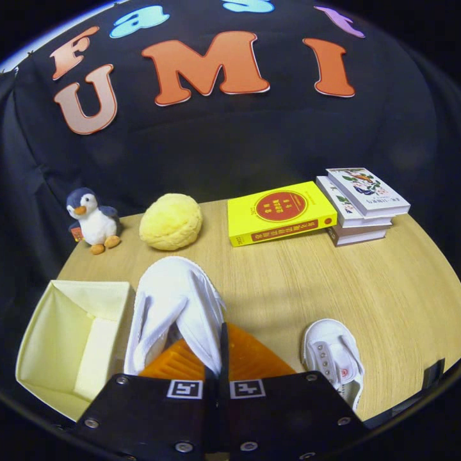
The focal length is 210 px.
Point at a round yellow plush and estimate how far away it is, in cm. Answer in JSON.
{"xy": [171, 221], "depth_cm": 45.9}
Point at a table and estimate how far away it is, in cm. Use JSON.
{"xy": [376, 288], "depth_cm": 30.9}
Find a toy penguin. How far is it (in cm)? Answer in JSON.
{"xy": [93, 219], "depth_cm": 51.9}
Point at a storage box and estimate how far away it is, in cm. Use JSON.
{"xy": [72, 346], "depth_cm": 27.8}
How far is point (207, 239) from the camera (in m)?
0.512
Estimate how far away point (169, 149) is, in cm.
62.0
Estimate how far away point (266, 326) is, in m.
0.320
